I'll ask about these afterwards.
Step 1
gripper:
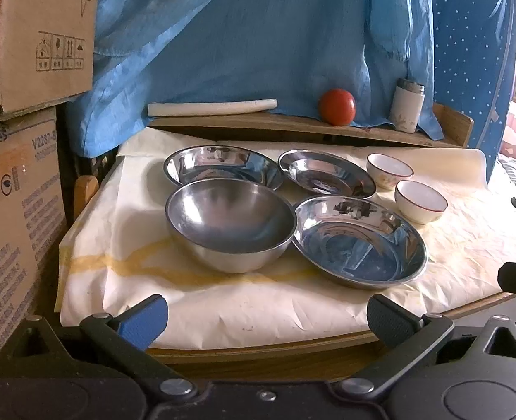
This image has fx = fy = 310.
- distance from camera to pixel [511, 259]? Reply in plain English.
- I'd estimate 342 mm.
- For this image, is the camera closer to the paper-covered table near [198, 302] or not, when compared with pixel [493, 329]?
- no
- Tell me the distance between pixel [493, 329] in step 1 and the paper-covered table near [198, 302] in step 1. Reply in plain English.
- Somewhere around 215 mm.
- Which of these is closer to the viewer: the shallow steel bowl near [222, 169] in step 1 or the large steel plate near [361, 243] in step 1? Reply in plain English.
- The large steel plate, I think.
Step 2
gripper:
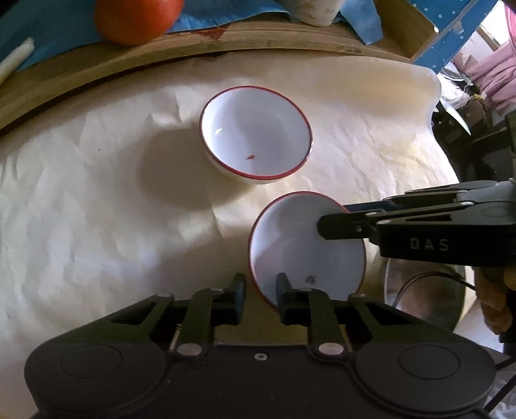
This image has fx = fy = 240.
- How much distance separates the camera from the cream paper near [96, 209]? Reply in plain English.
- Depth: 159 mm.
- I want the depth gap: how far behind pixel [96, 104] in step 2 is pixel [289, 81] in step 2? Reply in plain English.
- 60 mm behind.
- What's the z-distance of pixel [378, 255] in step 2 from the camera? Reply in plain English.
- I'd say 207 mm.
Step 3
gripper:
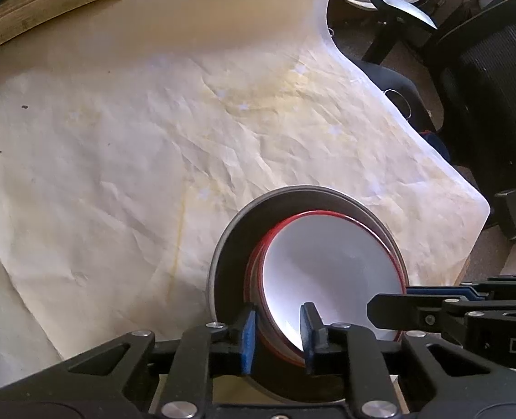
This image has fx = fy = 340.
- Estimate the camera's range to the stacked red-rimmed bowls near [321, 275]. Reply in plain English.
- Roughly 173 mm from the viewpoint.
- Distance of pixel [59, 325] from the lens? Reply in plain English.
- Roughly 168 mm from the viewpoint.
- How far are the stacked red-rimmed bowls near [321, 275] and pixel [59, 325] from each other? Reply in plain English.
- My estimate is 155 mm.
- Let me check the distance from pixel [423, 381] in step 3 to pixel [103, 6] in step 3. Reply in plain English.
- Around 290 mm.
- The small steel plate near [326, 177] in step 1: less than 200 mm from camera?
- no
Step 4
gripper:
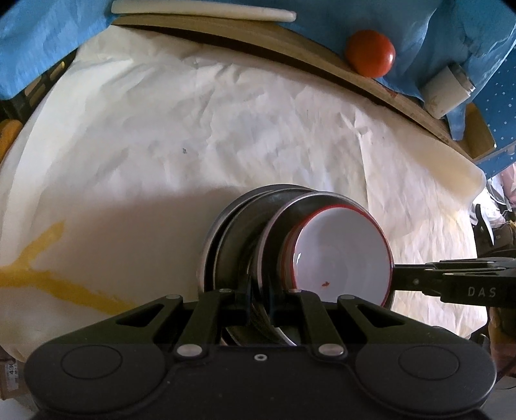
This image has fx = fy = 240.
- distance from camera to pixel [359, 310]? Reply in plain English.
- It's roughly 84 mm from the lens.
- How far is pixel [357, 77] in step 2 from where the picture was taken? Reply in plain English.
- 230 mm from the camera.
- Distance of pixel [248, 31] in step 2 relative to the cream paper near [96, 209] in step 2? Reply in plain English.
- Roughly 195 mm in a straight line.
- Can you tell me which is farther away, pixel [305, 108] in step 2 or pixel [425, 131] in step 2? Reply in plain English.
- Pixel [425, 131] in step 2 is the farther one.
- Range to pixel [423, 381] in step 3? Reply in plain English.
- Pixel [423, 381] in step 3 sits about 64 mm away.
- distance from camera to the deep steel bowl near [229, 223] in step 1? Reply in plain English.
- I'd say 313 mm.
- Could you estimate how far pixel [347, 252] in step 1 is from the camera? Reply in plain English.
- Looks like 322 mm.
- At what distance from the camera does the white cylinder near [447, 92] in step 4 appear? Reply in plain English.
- Maybe 265 mm.
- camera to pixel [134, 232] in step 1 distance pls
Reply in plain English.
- I'd say 301 mm.
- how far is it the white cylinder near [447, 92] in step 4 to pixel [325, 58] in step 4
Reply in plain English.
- 226 mm
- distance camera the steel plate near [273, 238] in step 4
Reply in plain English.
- The depth is 150 mm.
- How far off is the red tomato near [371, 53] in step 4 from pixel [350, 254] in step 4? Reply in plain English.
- My estimate is 256 mm.
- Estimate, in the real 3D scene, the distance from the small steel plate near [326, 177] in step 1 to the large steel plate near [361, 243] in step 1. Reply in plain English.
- I'd say 192 mm.
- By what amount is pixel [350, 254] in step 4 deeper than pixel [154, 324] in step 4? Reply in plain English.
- Around 99 mm deeper.
